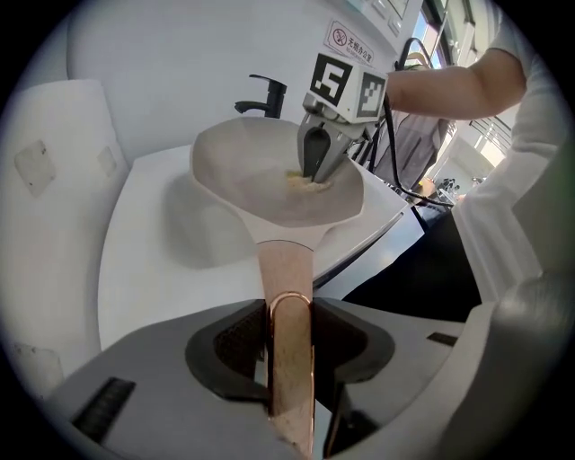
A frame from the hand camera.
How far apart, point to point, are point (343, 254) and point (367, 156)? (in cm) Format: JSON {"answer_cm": 69.0}
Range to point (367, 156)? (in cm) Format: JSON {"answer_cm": 61.5}
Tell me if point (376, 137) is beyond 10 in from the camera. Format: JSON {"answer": true}
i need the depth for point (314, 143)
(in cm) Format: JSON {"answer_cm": 20.6}
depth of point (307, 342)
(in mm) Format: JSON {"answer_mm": 74}
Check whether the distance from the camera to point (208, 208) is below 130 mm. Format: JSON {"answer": false}
